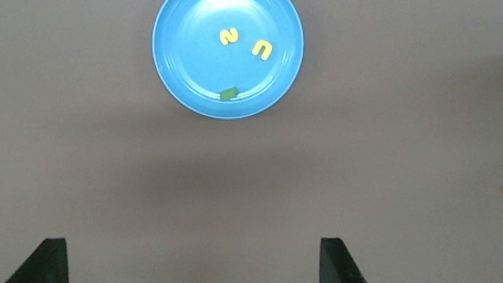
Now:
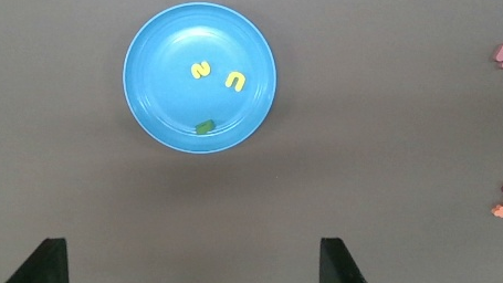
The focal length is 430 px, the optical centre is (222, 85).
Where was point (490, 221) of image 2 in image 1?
[501, 205]
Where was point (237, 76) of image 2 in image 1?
[264, 45]
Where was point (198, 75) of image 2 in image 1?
[226, 42]
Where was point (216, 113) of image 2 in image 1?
[240, 80]
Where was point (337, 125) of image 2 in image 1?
[359, 100]
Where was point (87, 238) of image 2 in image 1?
[105, 198]
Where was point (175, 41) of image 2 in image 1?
[205, 6]
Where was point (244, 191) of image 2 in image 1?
[263, 160]
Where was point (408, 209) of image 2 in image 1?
[422, 187]
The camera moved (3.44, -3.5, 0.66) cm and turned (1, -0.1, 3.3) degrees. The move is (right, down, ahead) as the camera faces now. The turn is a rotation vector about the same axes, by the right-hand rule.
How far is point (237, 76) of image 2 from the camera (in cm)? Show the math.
Same point in image 1: (264, 45)
Lens distortion: small
With the camera's turn undone = (264, 45) rotated by (-1, 0.1, -3.3) degrees = (263, 50)
Disparity in x = 263 − 237 = 26 px
Pixels from centre = 263 − 222 = 41 px
Depth = (focal length × move right − pixels from centre × move ahead) ÷ disparity = (430 × 3.44 − 41 × 0.66) ÷ 26 = (1479.2 − 27.06) ÷ 26 = 1452.14 ÷ 26 = 55.9 cm
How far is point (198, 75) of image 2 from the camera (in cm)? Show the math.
Same point in image 1: (226, 42)
Lens distortion: small
With the camera's turn undone = (226, 42) rotated by (-1, 0.1, -3.3) degrees = (224, 49)
Disparity in x = 224 − 198 = 26 px
Pixels from centre = 224 − 222 = 2 px
Depth = (focal length × move right − pixels from centre × move ahead) ÷ disparity = (430 × 3.44 − 2 × 0.66) ÷ 26 = (1479.2 − 1.32) ÷ 26 = 1477.88 ÷ 26 = 56.8 cm
